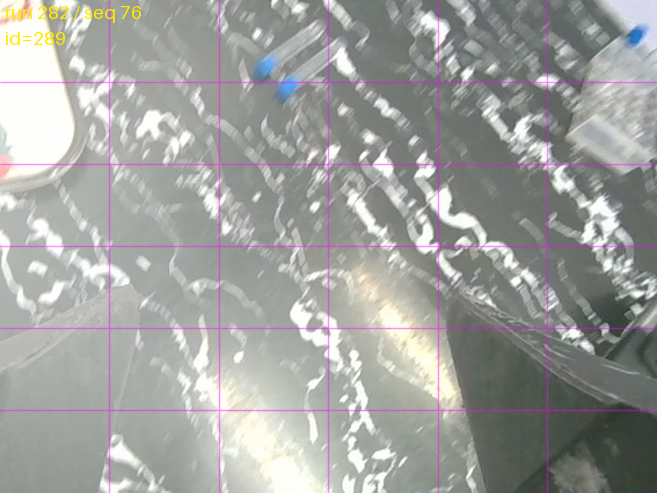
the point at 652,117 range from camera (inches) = 22.6
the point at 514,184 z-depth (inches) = 20.3
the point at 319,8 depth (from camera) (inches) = 20.0
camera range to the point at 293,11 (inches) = 19.5
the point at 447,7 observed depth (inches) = 22.4
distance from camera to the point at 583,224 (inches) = 20.9
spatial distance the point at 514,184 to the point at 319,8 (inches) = 10.0
